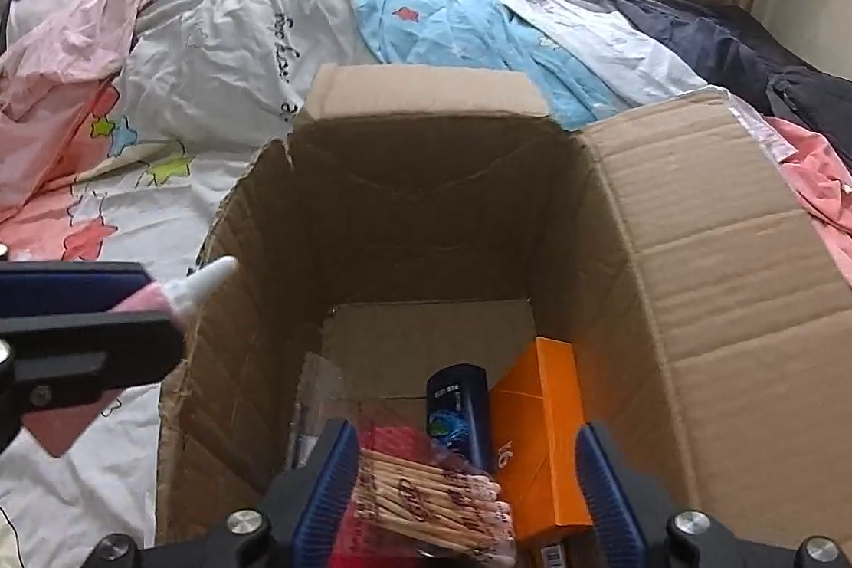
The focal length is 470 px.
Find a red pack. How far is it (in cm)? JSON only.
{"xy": [381, 562], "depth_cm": 16.4}
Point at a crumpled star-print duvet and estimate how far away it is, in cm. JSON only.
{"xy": [220, 40], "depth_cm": 43.9}
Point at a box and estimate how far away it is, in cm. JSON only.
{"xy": [732, 287], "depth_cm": 14.9}
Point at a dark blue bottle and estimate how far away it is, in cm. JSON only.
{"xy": [460, 413], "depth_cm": 25.9}
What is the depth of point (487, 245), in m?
0.306
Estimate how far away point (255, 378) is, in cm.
20.9
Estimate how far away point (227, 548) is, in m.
0.066
